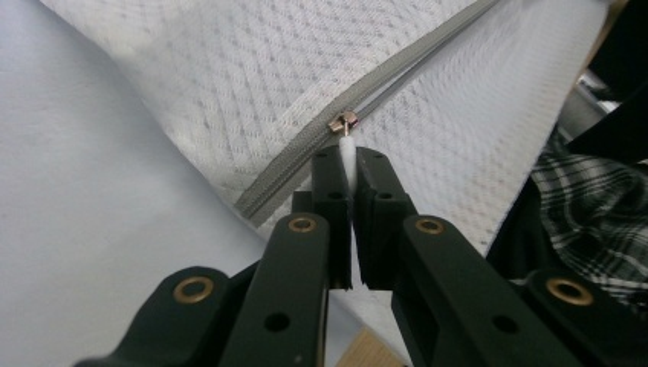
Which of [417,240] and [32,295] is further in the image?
[32,295]

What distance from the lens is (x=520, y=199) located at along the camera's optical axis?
0.908 ft

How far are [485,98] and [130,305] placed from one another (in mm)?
208

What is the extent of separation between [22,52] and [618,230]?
0.398 m

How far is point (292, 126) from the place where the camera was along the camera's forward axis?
0.131 meters

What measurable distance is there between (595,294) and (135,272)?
121 millimetres

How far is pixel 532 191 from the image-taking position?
0.276 m

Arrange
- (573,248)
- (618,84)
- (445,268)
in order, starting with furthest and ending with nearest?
(618,84) > (573,248) > (445,268)

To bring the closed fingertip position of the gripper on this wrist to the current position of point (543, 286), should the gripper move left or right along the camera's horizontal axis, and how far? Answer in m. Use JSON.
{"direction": "right", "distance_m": 0.030}

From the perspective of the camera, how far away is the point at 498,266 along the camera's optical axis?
0.848 ft

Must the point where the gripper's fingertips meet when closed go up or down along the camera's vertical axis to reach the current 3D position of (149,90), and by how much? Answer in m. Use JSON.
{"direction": "up", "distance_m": 0.038}

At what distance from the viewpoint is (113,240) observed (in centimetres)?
10.8

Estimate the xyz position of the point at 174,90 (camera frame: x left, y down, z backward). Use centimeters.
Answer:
(5.9, -3.6, -13.0)

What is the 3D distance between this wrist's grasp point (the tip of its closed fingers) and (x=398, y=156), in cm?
6.1

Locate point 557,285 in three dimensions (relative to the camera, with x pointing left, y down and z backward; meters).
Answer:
(-0.043, 0.019, -0.061)

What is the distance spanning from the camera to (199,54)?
136 millimetres

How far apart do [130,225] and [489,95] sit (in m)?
0.204

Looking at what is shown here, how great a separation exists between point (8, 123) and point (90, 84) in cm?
2.8

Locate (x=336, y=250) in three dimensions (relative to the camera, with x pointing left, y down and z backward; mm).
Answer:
(-3, 18, -88)

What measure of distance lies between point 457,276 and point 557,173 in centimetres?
29.1

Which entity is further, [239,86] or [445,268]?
[239,86]

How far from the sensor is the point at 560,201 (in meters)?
0.281

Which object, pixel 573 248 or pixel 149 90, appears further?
pixel 573 248

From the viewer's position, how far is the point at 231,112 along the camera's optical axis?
0.416ft

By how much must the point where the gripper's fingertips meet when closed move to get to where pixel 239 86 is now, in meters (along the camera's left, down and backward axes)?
(0.045, -0.042, -0.026)

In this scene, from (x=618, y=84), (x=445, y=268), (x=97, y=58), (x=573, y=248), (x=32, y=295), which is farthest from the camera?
(x=618, y=84)

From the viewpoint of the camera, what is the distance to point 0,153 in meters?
0.105
